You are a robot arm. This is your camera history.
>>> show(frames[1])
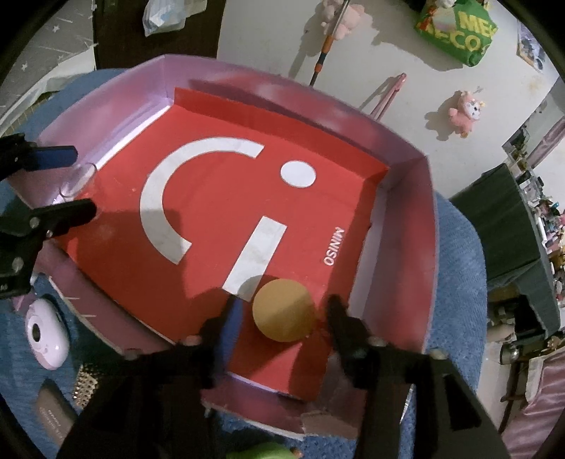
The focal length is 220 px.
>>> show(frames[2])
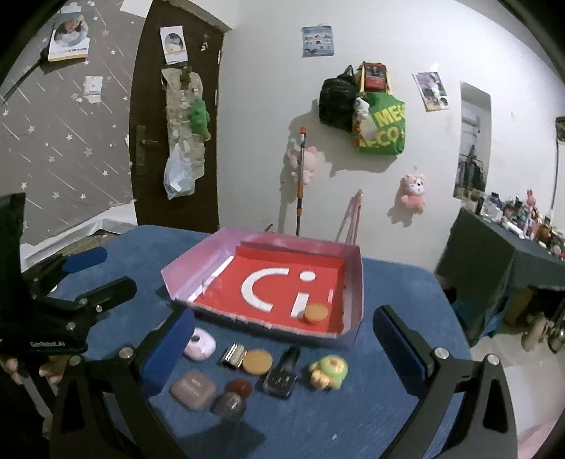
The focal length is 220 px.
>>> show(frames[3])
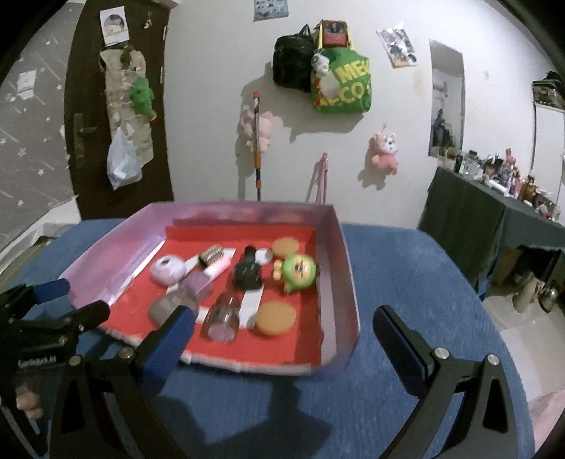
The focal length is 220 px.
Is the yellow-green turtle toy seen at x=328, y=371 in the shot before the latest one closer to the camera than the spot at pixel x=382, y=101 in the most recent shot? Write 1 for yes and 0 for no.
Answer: 1
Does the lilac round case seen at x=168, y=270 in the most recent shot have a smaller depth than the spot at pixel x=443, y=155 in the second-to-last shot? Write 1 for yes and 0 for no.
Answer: 1
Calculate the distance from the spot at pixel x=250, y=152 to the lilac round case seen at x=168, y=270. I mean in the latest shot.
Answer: 116.1 cm
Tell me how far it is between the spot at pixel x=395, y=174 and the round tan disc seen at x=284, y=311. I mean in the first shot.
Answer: 16.5 cm
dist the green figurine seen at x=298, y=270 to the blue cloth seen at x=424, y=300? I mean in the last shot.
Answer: 16.6 cm
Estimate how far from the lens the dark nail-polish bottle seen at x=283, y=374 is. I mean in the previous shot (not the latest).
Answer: 22.4 cm
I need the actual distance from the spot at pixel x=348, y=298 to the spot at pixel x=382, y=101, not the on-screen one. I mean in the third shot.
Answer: 131.0 cm
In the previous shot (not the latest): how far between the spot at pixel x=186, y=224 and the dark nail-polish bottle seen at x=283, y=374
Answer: 132.0 cm
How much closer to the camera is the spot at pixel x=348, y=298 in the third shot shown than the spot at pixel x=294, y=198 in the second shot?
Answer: 132.8 cm
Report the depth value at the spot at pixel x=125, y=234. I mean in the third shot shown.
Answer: 27.6 cm
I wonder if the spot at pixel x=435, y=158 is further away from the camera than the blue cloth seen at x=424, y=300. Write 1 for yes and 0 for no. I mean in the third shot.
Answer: 1
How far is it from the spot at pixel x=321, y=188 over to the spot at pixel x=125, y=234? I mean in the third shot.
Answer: 115.9 cm
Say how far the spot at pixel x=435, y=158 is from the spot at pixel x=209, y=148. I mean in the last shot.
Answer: 149.3 cm
